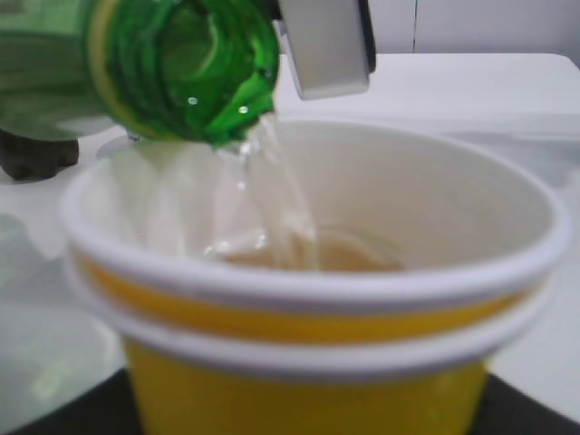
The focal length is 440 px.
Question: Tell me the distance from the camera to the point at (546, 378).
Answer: Looks like 167 mm.

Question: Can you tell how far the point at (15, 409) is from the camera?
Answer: Looks like 170 mm.

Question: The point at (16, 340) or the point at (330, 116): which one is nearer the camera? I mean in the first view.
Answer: That would be the point at (16, 340).

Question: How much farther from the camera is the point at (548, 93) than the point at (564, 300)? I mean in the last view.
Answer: 234 mm behind.

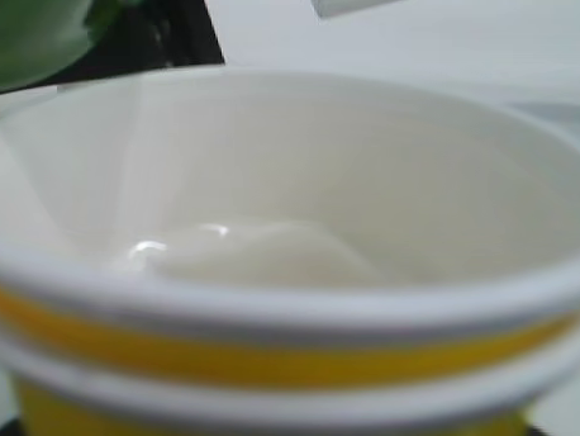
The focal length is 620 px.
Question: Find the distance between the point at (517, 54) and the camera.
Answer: 436 mm, roughly.

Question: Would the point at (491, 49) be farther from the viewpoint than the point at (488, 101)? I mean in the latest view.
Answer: yes

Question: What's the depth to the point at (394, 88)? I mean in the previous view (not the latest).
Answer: I'd estimate 475 mm.

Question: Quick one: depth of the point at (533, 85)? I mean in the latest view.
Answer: Close to 390 mm.

